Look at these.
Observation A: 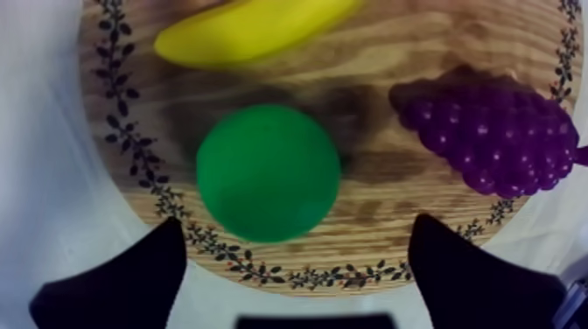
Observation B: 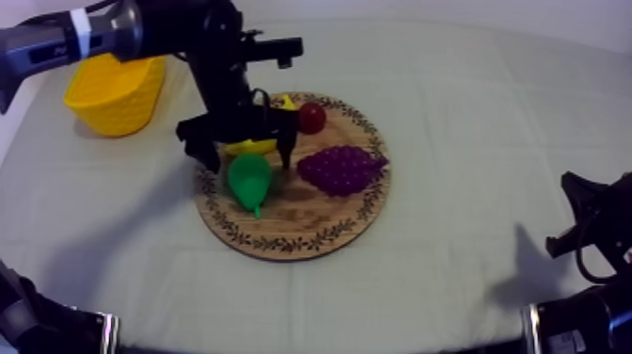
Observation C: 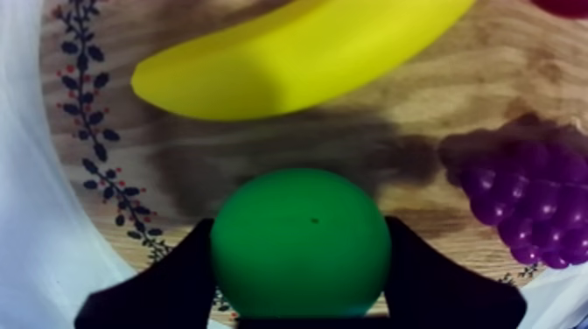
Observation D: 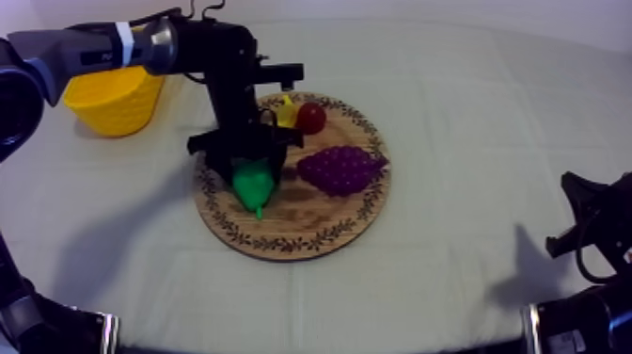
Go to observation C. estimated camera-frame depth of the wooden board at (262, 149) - 14 centimetres
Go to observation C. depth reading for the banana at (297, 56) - 9 centimetres
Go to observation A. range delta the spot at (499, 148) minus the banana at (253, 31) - 2 centimetres
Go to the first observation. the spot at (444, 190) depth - 22 centimetres
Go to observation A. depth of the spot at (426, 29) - 17 centimetres
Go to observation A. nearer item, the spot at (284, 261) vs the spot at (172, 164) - the spot at (172, 164)
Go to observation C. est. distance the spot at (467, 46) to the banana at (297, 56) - 8 centimetres
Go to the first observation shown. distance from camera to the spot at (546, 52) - 17 centimetres
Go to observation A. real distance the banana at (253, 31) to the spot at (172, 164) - 10 centimetres
